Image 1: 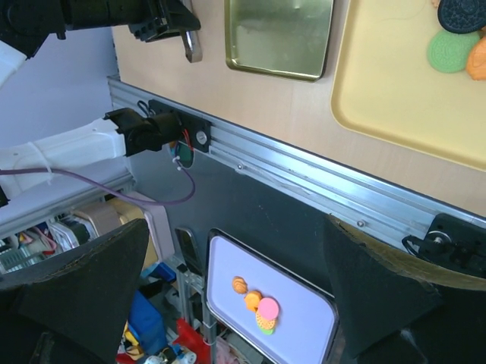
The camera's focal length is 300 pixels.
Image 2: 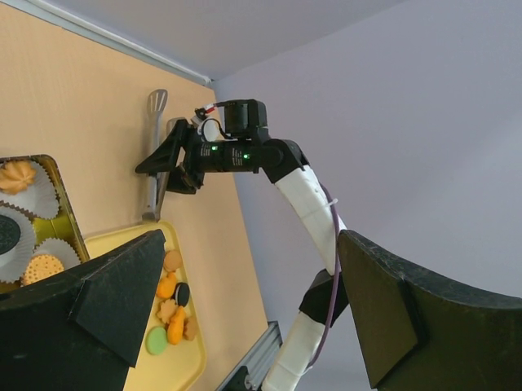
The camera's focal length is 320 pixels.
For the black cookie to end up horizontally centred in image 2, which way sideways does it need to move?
right
